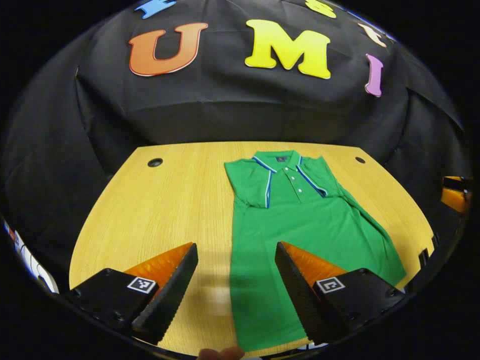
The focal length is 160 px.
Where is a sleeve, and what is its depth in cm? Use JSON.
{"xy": [251, 178], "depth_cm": 41.5}
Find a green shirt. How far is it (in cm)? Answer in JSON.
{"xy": [297, 209], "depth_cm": 33.0}
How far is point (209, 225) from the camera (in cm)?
29.5
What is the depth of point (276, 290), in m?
0.19
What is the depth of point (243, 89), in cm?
46.2
